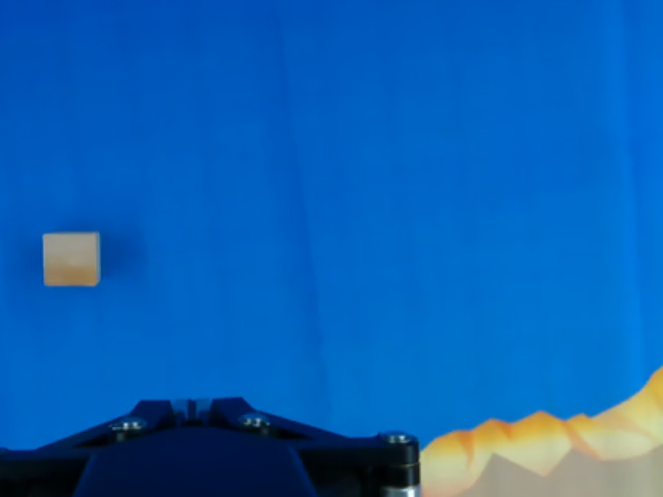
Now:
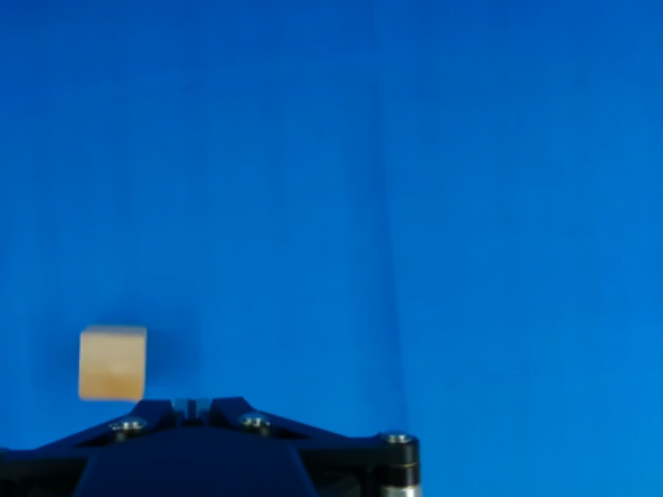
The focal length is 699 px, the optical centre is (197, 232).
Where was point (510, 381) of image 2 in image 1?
[348, 301]
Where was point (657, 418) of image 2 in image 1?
[458, 349]
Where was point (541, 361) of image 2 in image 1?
[374, 289]
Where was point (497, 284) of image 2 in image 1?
[350, 223]
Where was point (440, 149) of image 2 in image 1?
[323, 110]
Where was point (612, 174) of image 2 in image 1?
[452, 152]
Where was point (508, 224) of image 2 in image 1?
[366, 177]
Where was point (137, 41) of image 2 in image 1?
out of view
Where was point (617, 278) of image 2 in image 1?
[443, 234]
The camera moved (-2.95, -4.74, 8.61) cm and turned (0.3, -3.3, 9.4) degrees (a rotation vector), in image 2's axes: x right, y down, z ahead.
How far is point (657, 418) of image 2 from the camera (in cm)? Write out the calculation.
Match in image 1: (458, 349)
Lens distortion: small
Corrected for the turn = (458, 349) rotated by (-0.3, 3.3, -9.4) degrees = (521, 307)
Disparity in x = 521 − 657 = -136 px
Pixels from centre = 521 − 197 = 324 px
Depth = (focal length × move right − pixels from centre × move ahead) ÷ disparity = (699 × (-2.95) − 324 × 8.61) ÷ (-136) = (-2062.05 − 2789.64) ÷ (-136) = -4851.69 ÷ (-136) = 35.7 cm
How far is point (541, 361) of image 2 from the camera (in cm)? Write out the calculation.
Match in image 1: (374, 289)
Lens distortion: small
Corrected for the turn = (374, 289) rotated by (-0.3, 3.3, -9.4) degrees = (425, 260)
Disparity in x = 425 − 541 = -116 px
Pixels from centre = 425 − 197 = 228 px
Depth = (focal length × move right − pixels from centre × move ahead) ÷ disparity = (699 × (-2.95) − 228 × 8.61) ÷ (-116) = (-2062.05 − 1963.08) ÷ (-116) = -4025.13 ÷ (-116) = 34.7 cm
